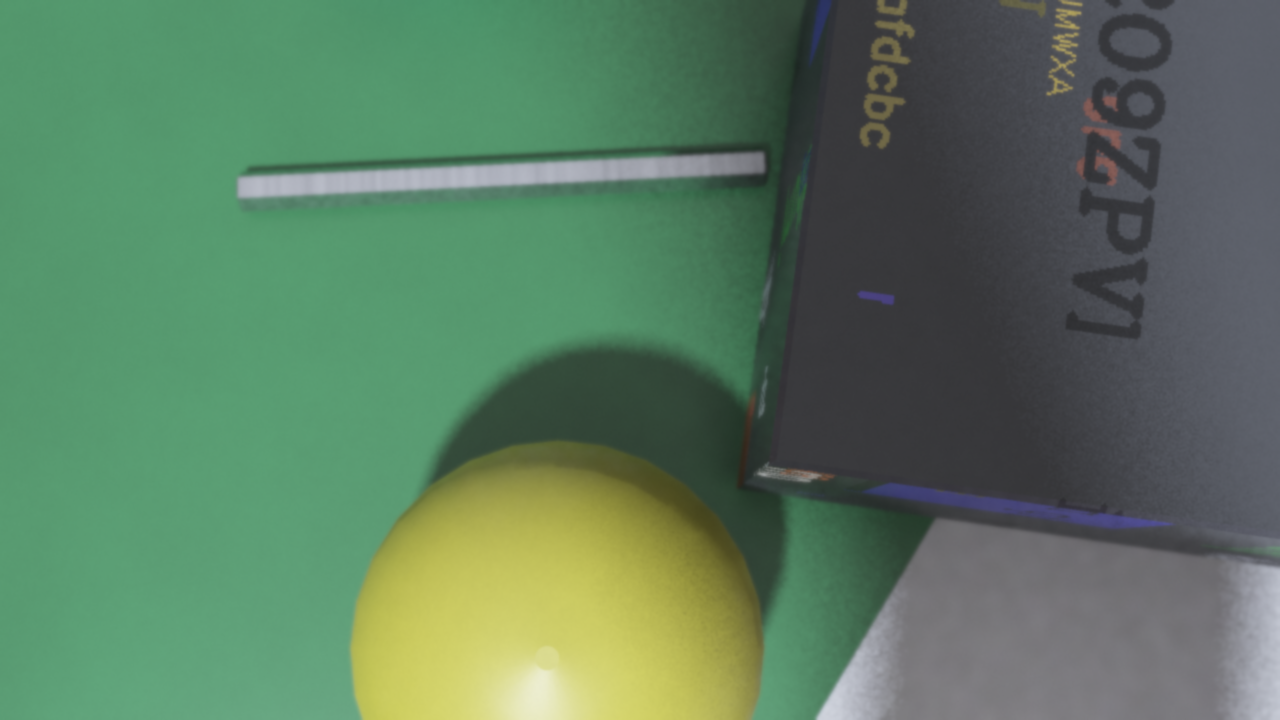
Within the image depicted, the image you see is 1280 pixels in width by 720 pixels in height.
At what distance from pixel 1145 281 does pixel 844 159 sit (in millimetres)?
39

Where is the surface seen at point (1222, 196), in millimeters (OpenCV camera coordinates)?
(70, -20, 195)

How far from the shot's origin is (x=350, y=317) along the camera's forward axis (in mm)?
261

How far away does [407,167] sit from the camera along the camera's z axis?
0.259 m

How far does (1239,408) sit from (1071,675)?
76mm

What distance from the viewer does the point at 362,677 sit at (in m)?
0.213

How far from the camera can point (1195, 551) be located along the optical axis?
0.798ft

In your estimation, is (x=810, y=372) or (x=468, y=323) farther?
(x=468, y=323)

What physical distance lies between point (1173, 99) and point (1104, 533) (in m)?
0.066

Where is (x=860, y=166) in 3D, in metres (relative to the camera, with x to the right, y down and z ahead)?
(0.026, -0.023, 0.196)

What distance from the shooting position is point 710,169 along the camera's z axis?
25.8 cm

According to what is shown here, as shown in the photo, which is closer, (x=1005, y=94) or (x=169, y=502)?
(x=1005, y=94)

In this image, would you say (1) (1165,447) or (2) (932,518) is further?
(2) (932,518)

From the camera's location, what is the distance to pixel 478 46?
0.873ft

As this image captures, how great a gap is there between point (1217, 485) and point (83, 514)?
0.169 m

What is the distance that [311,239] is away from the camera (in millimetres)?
262

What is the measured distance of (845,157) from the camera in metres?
0.196

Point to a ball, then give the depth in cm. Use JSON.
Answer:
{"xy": [557, 597], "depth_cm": 20.0}
